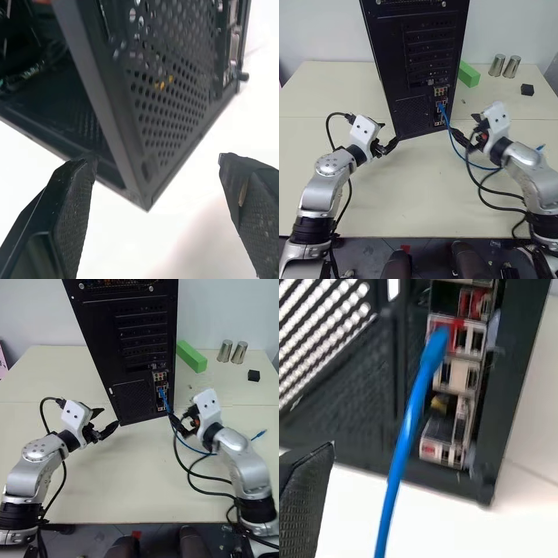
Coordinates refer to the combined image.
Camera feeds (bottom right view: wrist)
<question>Say the depth of the spot at (488, 413). Answer in cm.</question>
<answer>21.1 cm</answer>
<question>Is distance camera to the spot at (441, 322) smaller than 40 cm? Return a boolean.</question>
<answer>true</answer>
<question>Compute the depth of the spot at (511, 292) in camera coordinates. Answer in cm.</question>
<answer>16.6 cm</answer>
<question>Range to the port at (446, 333)? Answer in cm.</question>
<answer>18.9 cm</answer>
<question>Camera distance of the spot at (392, 406)? Answer in cm.</question>
<answer>22.8 cm</answer>
<question>The spot at (504, 389) or the spot at (435, 443): which one is farther away from the camera?</question>
<answer>the spot at (435, 443)</answer>
<question>In this picture, how far from the camera is the spot at (496, 283)? Answer in cm.</question>
<answer>16.8 cm</answer>
